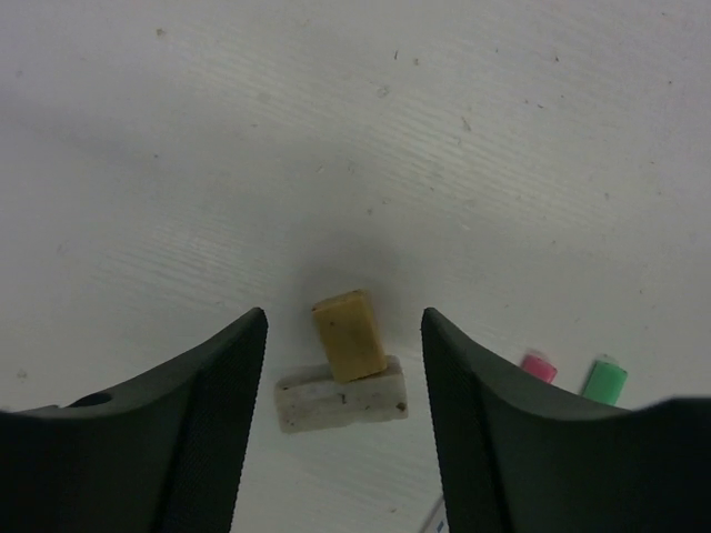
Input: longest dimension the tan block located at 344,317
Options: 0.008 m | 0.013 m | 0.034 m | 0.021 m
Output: 0.034 m
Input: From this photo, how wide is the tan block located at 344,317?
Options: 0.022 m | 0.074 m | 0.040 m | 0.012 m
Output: 0.022 m
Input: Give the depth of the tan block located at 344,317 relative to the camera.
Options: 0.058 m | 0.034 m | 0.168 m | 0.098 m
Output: 0.168 m
